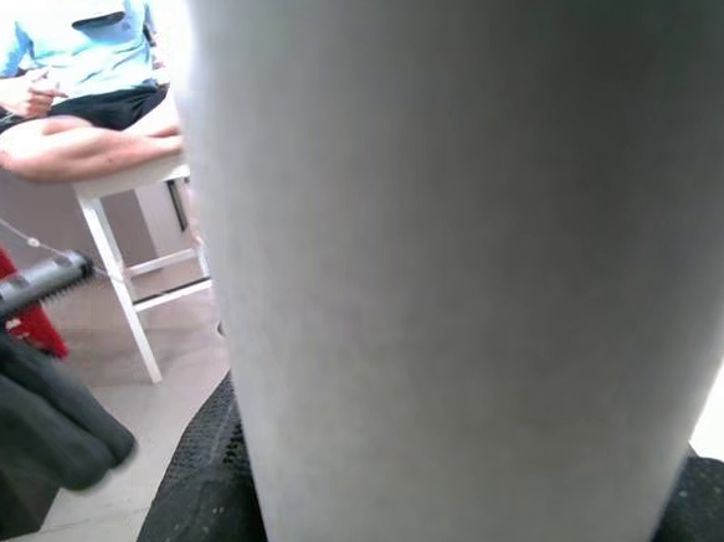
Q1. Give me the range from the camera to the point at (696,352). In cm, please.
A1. Close to 5.0 cm.

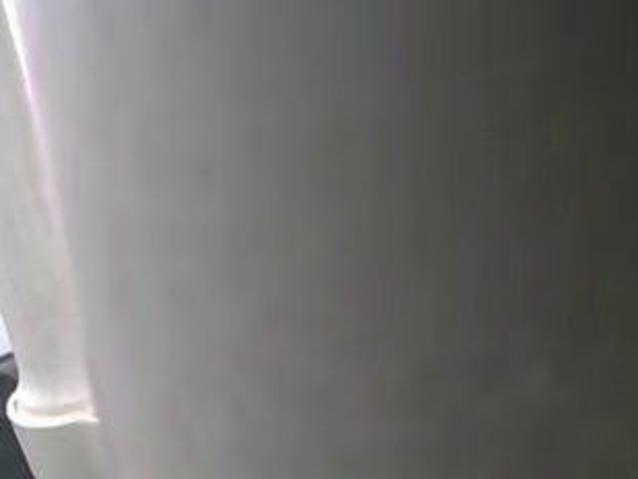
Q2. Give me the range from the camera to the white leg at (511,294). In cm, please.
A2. Close to 4.2 cm.

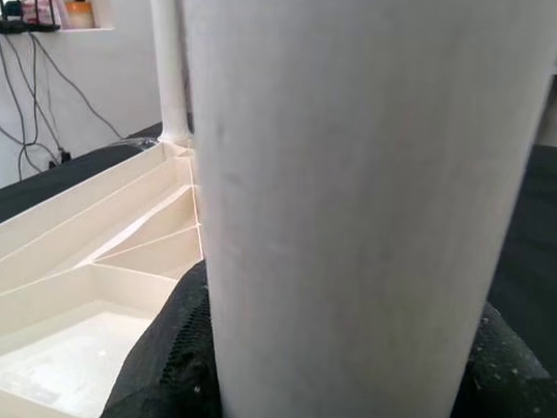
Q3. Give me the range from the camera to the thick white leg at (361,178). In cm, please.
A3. Close to 5.0 cm.

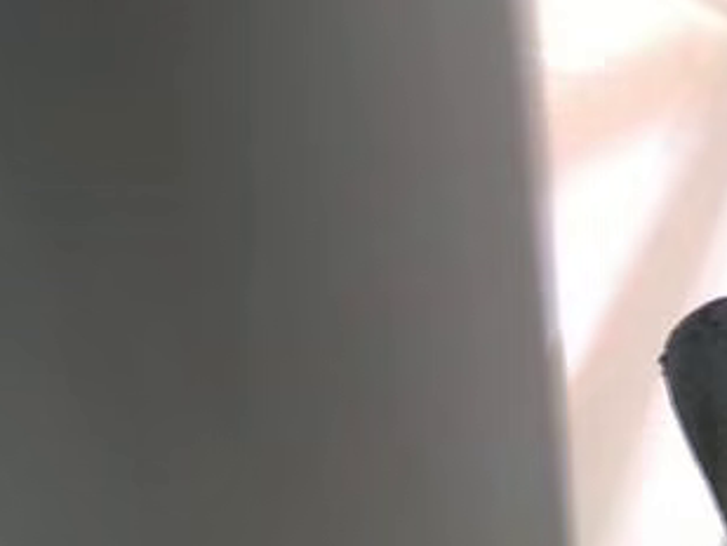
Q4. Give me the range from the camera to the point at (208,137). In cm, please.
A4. Close to 4.3 cm.

